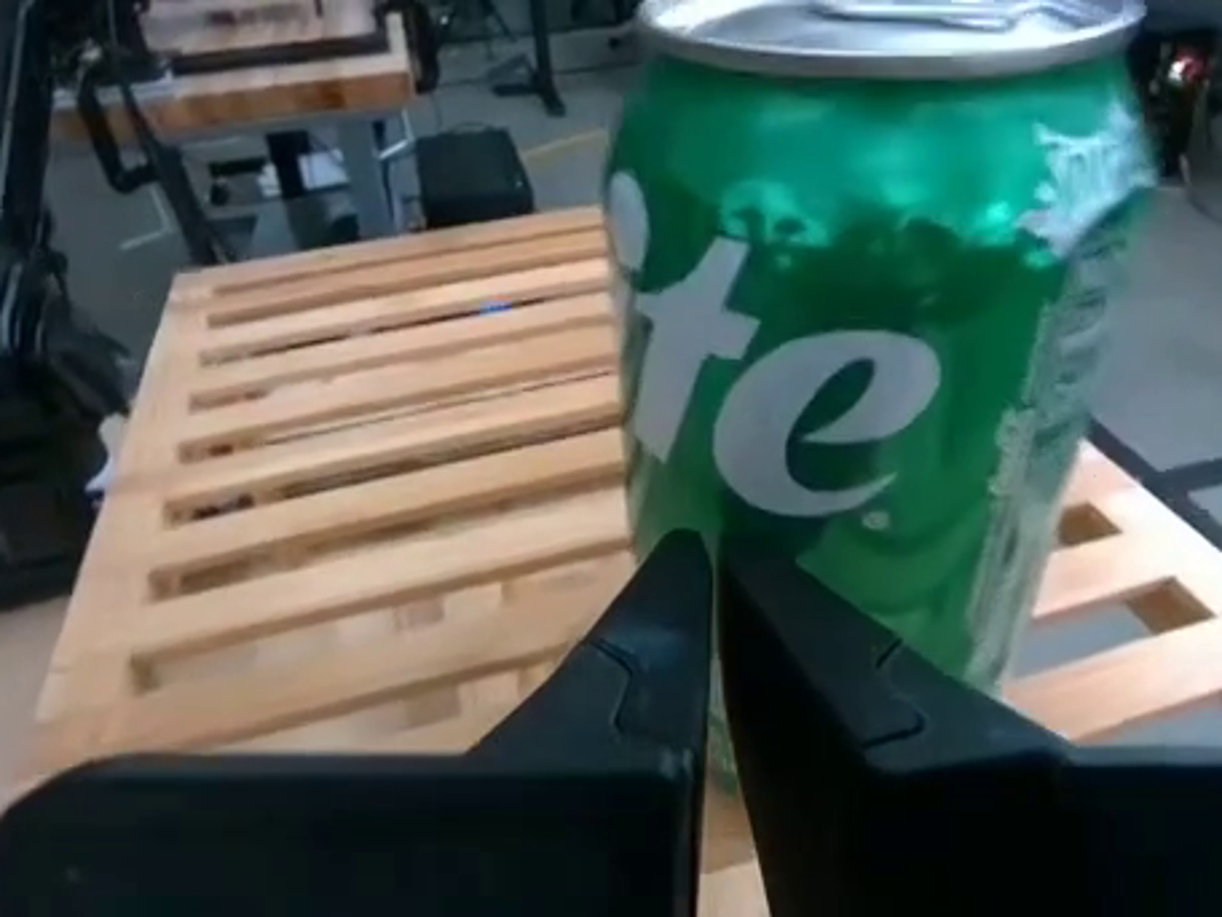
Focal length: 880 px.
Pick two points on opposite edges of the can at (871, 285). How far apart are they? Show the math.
True span ~ 6.5 cm
Endpoints: (607, 212), (1101, 350)
Apparent span = sqrt((1101 - 607)**2 + (350 - 212)**2) = 513 px
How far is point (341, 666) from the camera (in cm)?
18.0
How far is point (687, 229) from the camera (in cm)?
10.1
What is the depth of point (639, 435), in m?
0.124
